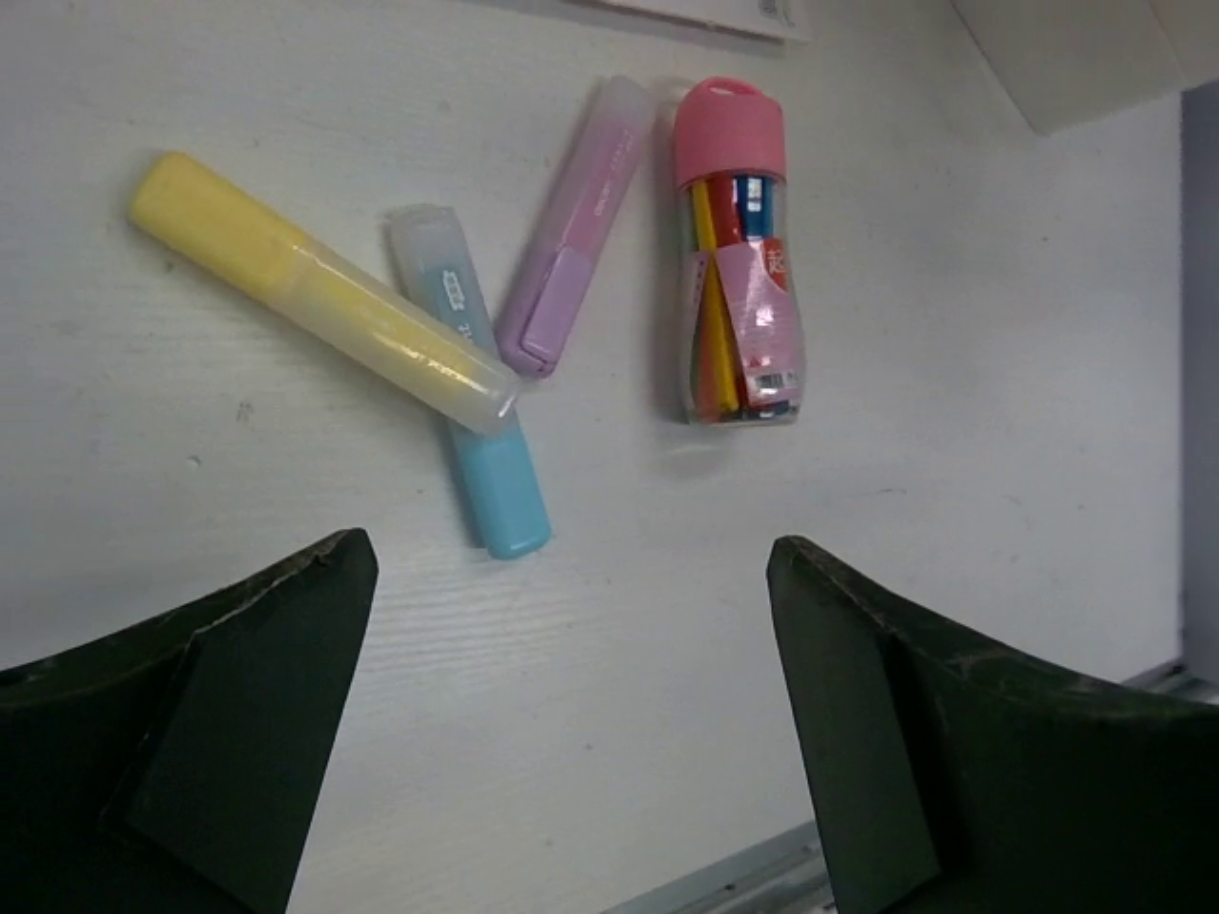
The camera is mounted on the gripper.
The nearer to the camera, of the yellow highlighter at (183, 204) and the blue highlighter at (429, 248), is the yellow highlighter.
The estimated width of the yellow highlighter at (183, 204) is 2.2 centimetres.
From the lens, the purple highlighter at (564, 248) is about 26.0 centimetres away.
